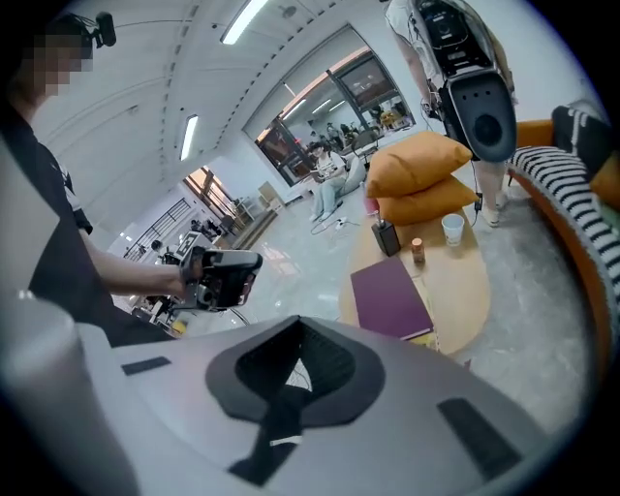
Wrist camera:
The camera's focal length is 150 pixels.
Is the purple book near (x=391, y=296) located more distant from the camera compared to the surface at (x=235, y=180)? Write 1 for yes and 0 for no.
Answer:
0
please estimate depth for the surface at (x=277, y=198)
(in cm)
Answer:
432.5 centimeters
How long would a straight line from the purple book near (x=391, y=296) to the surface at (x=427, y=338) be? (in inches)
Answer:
4.9 inches
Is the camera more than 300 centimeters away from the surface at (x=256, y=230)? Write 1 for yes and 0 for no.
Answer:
1
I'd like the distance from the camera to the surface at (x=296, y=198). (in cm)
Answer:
410.9 centimeters
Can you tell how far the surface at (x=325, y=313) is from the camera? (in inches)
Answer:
41.8 inches
